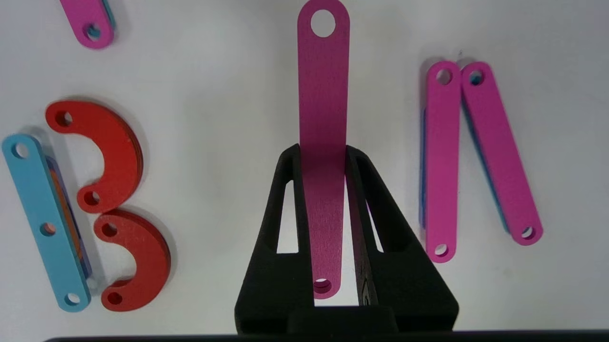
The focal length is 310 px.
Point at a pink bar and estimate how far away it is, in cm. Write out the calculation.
Pixel: (443, 108)
Edges: (438, 262), (443, 61)
Apparent size = sqrt((443 - 438)**2 + (262 - 61)**2) = 201 px
Actual size ~ 13.0 cm
Distance from the camera = focal length * actual size / apparent size = 310 * 13.0 / 201 = 20.0 cm
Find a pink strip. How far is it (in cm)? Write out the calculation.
Pixel: (318, 166)
Edges: (301, 149), (345, 149)
Apparent size = 345 - 301 = 44 px
Actual size ~ 1.8 cm
Distance from the camera = focal length * actual size / apparent size = 310 * 1.8 / 44 = 12.7 cm
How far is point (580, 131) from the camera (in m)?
0.202
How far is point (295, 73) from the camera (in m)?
0.187
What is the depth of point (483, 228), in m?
0.215
